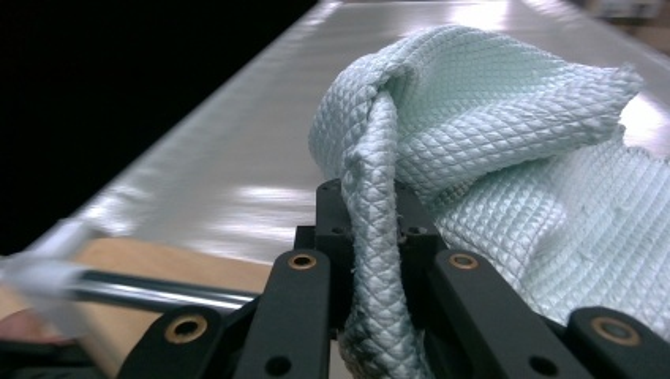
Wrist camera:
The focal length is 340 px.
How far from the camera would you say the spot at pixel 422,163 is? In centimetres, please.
10.7 cm
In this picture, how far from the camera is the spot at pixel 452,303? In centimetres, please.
6.3 cm
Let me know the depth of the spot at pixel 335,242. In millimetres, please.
76 mm
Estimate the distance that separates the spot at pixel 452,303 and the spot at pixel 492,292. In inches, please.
0.3 in
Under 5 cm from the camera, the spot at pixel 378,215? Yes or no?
no
